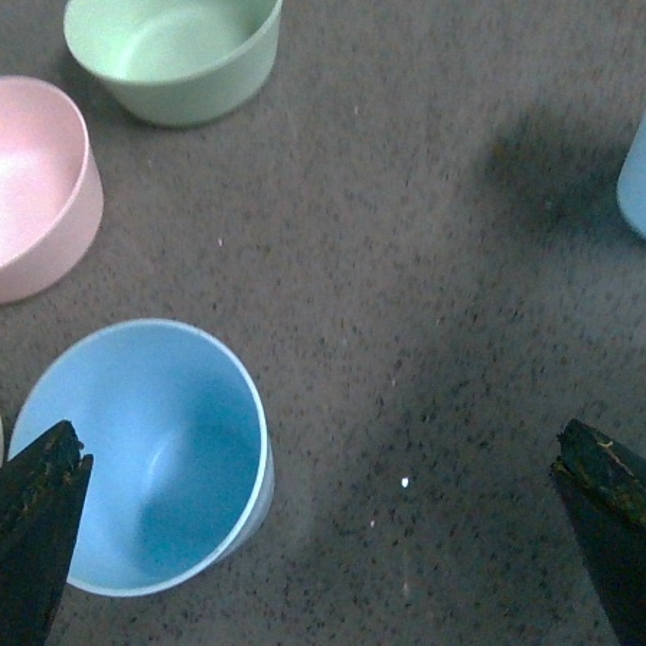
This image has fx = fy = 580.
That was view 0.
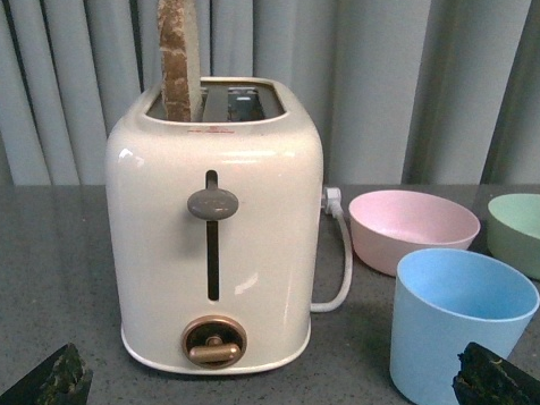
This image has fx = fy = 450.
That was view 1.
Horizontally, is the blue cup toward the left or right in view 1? right
